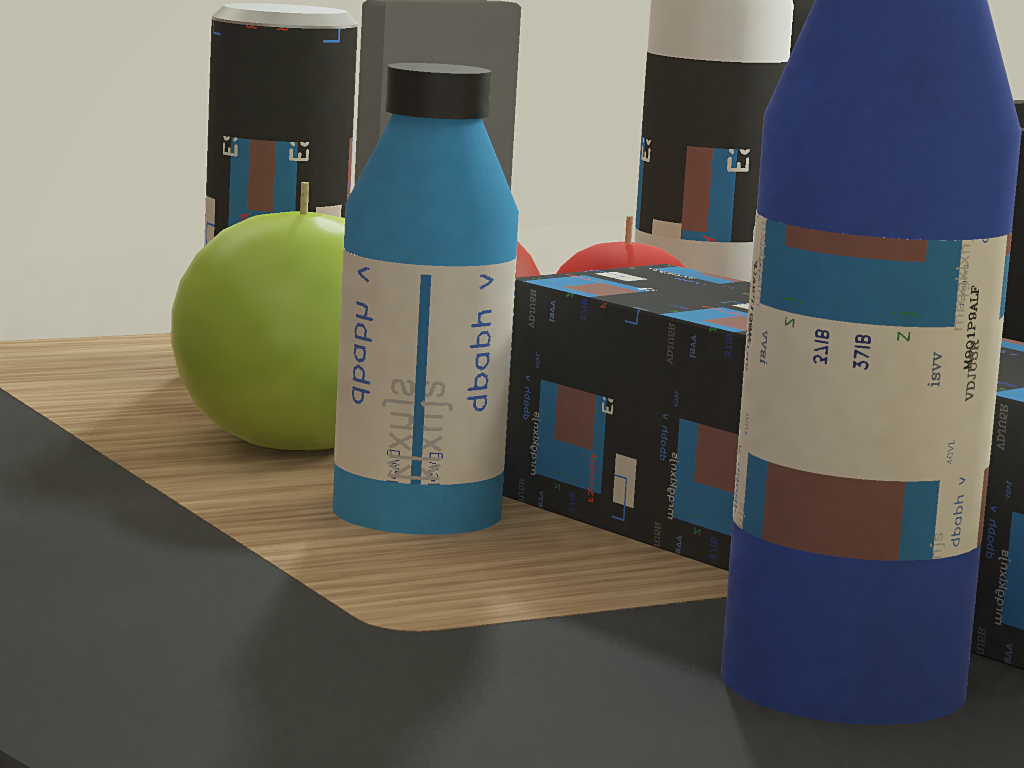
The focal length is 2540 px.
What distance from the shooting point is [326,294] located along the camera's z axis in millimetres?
789

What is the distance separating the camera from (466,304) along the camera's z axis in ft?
2.375

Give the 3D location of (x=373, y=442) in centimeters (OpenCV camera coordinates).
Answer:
(-4.0, 1.7, 73.3)

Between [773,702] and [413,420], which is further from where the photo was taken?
[413,420]

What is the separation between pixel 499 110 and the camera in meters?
2.730

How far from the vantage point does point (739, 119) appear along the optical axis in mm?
1049

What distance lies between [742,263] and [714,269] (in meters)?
0.013

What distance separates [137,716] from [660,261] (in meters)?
0.402

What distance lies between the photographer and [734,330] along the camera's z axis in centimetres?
70.7

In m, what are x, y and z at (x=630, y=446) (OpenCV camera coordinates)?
(0.034, 0.018, 0.739)

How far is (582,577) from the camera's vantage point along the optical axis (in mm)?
701

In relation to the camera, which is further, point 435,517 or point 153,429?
point 153,429

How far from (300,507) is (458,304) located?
3.30 inches

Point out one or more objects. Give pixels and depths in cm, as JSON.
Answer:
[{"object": "bottle", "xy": [426, 314], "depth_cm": 72.2}]

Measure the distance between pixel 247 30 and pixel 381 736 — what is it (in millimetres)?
397

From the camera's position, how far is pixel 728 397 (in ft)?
2.322

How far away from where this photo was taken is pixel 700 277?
79.4cm

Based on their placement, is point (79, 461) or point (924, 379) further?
point (79, 461)
